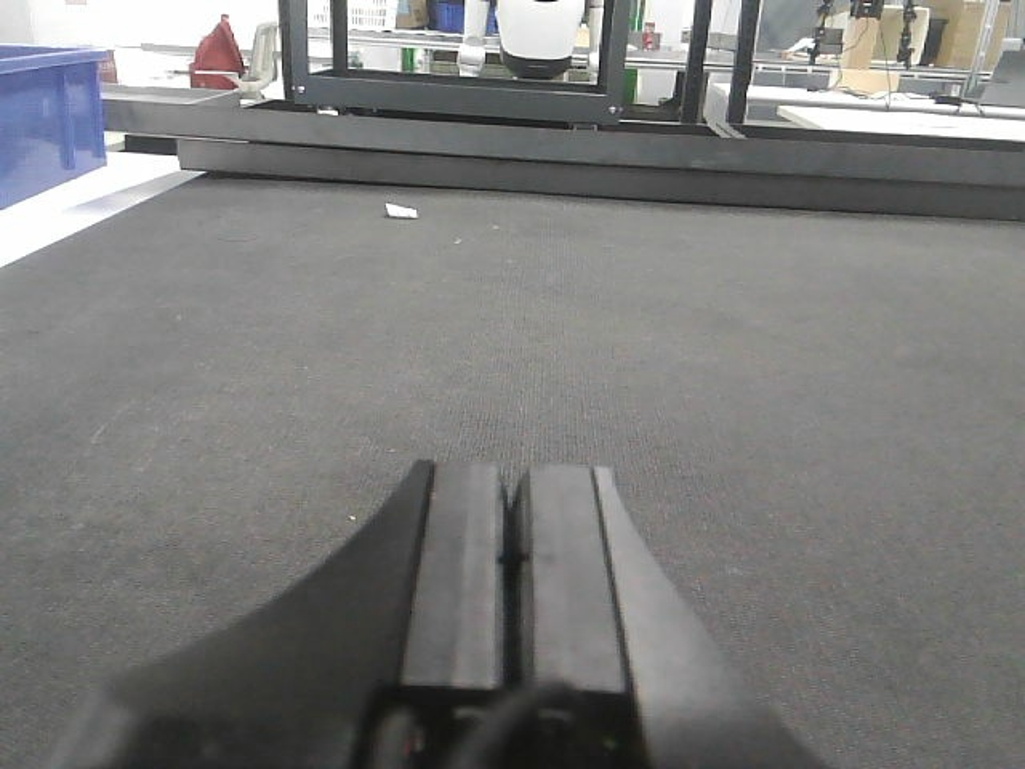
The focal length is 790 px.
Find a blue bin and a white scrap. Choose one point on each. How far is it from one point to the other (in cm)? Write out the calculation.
Blue bin: pixel (48, 120), depth: about 88.8 cm
White scrap: pixel (402, 210), depth: about 84.4 cm
Offset across the image: about 41.2 cm
Depth offset = 88.8 - 84.4 = 4.4 cm
Distance = sqrt(offset across the image^2 + depth offset^2) = sqrt(41.2^2 + 4.4^2) = 41.4 cm
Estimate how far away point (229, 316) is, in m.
0.56
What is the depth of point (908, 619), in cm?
30.8
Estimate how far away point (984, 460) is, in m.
0.43
